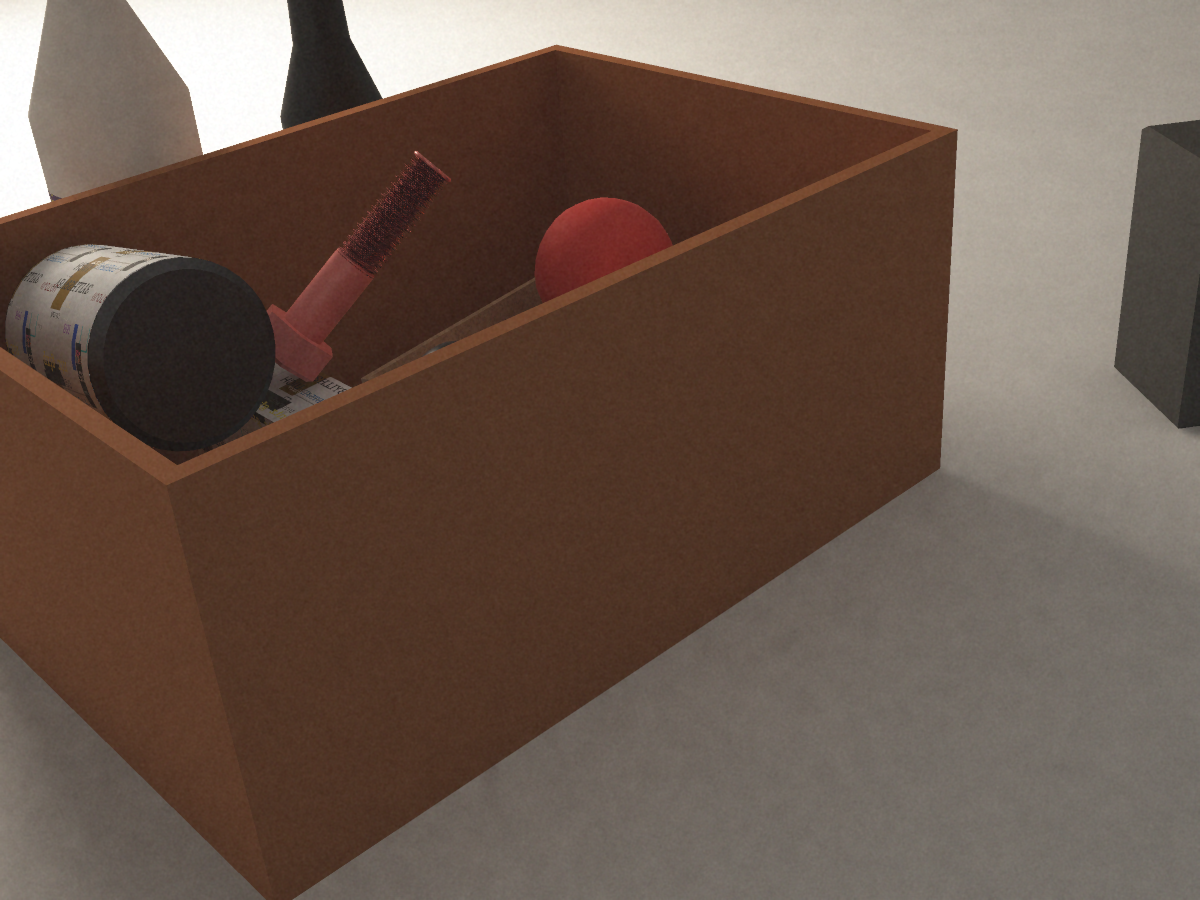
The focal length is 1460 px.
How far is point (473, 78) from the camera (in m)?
0.755
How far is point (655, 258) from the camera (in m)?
0.527
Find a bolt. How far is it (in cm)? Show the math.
Pixel: (349, 273)
Endpoints: (276, 363), (434, 165)
Span in pixels = √((434 - 276)² + (363 - 165)²) = 253 px
Real span ≈ 10.4 cm
Depth = focal length × real span / span in pixels = 1460 × 10.4 / 253 = 60.0 cm
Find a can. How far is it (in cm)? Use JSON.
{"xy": [146, 341], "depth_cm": 53.9}
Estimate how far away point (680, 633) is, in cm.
60.6
